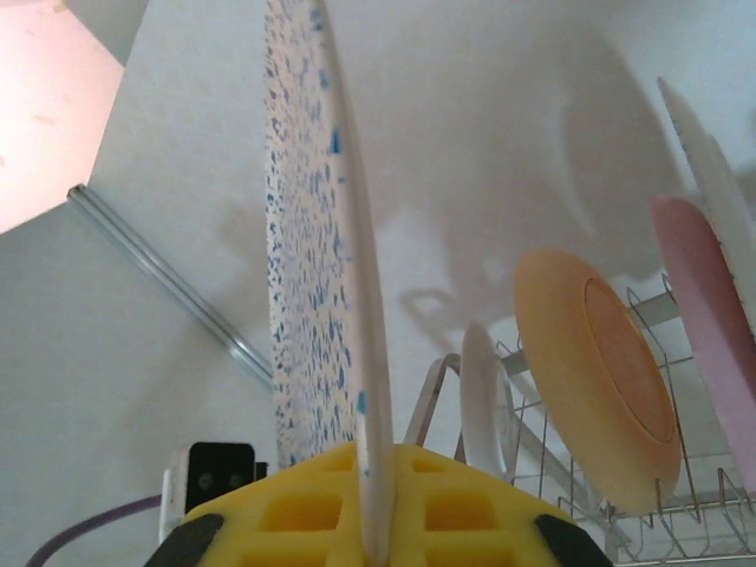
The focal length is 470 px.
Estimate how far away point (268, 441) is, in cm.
95.4
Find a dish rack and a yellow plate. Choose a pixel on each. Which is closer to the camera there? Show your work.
Dish rack: pixel (702, 526), depth ≈ 56.1 cm
Yellow plate: pixel (597, 377), depth ≈ 27.4 cm
Depths: 27.4 < 56.1
Answer: yellow plate
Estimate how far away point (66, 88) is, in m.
1.901
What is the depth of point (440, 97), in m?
0.488
